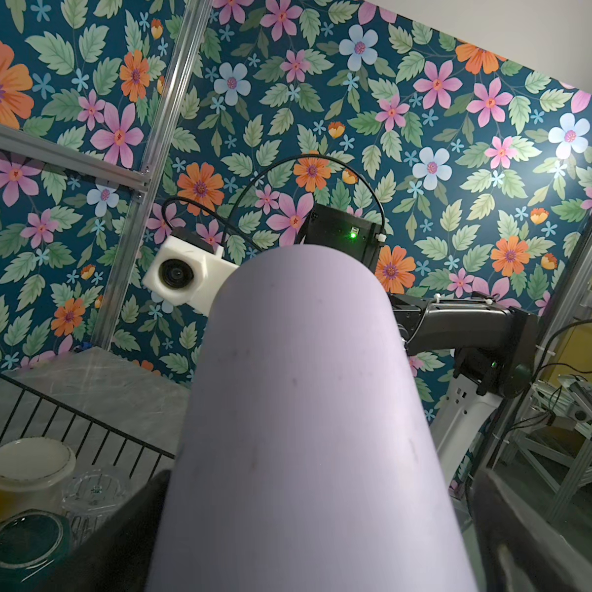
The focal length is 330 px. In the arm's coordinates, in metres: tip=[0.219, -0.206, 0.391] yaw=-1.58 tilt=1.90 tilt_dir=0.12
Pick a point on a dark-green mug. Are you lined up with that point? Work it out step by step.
Dark-green mug: at (22, 542)
Spot straight below the gripper: (325, 490)
Offset right in the picture ≈ -0.176 m
Offset up in the picture ≈ 0.155 m (measured in the arm's xy plane; from this camera angle, the point appears below the landing spot)
Picture right, in the arm's axes = (cos(yaw), sin(yaw)) = (cos(-1.58), sin(-1.58)) = (-0.009, -1.000)
Picture up, in the arm's axes = (-sin(yaw), cos(yaw)) = (1.000, -0.009)
Move = offset right × picture right + offset up × picture up = -0.176 × (-0.009, -1.000) + 0.155 × (1.000, -0.009) = (0.157, 0.175) m
Target = tip + move = (0.219, -0.206) + (0.157, 0.175) = (0.376, -0.031) m
Length of the move = √(0.157² + 0.175²) = 0.235 m
Lined up (within 0.02 m)? 0.235 ≥ 0.02, so no
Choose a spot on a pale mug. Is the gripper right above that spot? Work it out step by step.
Pale mug: at (27, 466)
Spot straight below the gripper: (325, 490)
Offset right in the picture ≈ -0.251 m
Offset up in the picture ≈ 0.249 m
Picture right, in the arm's axes = (cos(yaw), sin(yaw)) = (cos(-1.58), sin(-1.58)) = (-0.009, -1.000)
Picture up, in the arm's axes = (-sin(yaw), cos(yaw)) = (1.000, -0.009)
Move = offset right × picture right + offset up × picture up = -0.251 × (-0.009, -1.000) + 0.249 × (1.000, -0.009) = (0.251, 0.249) m
Target = tip + move = (0.219, -0.206) + (0.251, 0.249) = (0.470, 0.043) m
Length of the move = √(0.251² + 0.249²) = 0.354 m
Lined up (within 0.02 m)? 0.354 ≥ 0.02, so no
